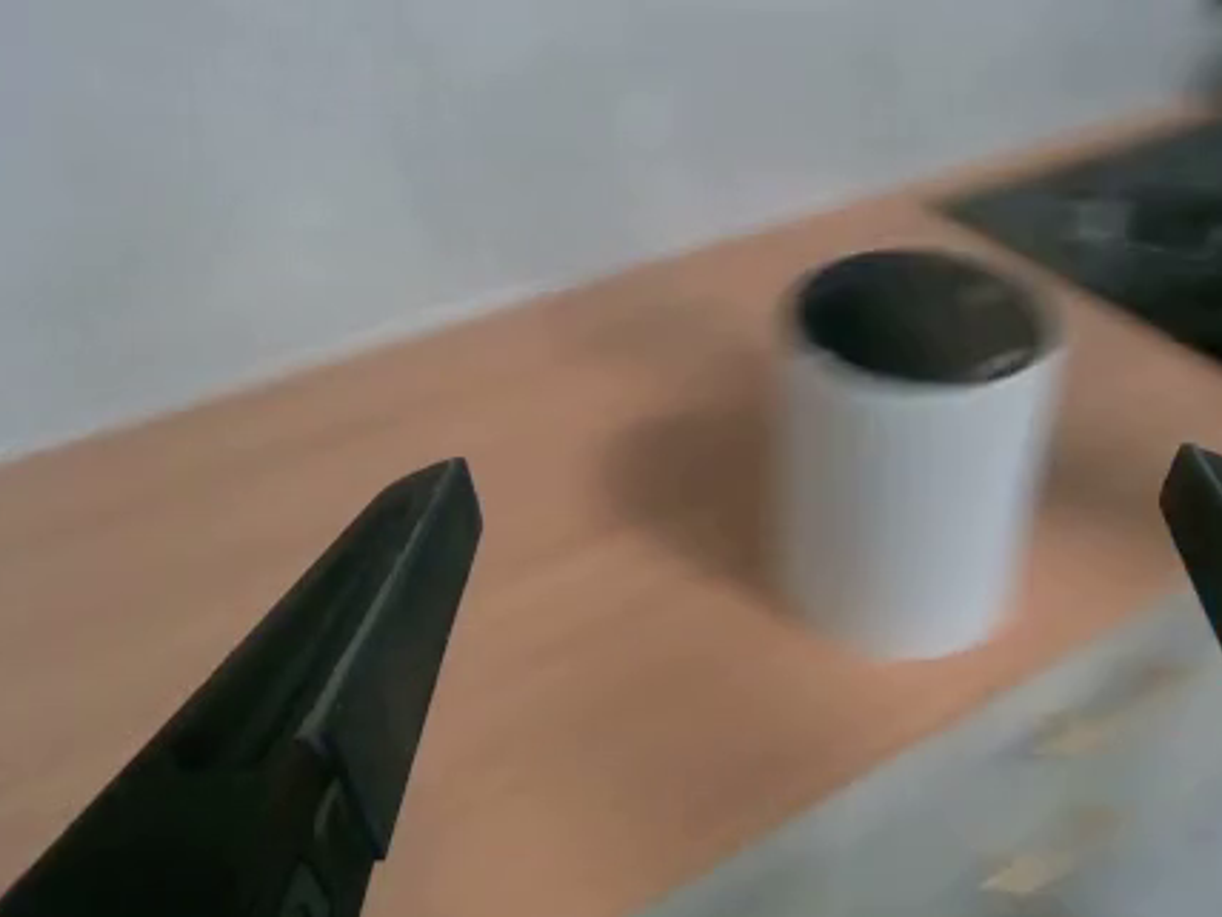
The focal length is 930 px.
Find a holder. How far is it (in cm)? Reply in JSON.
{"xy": [906, 435], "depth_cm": 43.3}
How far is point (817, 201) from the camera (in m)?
1.03
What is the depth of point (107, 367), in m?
0.72
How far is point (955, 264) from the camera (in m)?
0.50
